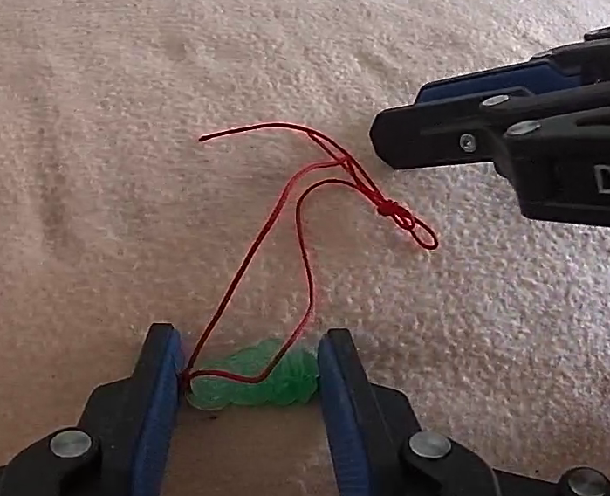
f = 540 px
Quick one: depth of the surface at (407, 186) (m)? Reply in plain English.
0.163m or so.
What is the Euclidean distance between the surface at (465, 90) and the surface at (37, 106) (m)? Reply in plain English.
Estimated: 0.142m.
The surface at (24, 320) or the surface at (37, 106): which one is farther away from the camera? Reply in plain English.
The surface at (37, 106) lies farther out.
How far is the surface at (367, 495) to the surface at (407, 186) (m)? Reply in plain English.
Roughly 0.106m.
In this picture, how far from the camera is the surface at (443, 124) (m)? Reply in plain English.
Roughly 0.139m from the viewpoint.
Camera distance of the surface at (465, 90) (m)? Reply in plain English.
Looks like 0.160m.
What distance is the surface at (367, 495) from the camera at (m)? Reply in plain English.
Roughly 0.076m.
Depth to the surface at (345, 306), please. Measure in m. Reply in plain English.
Roughly 0.137m.
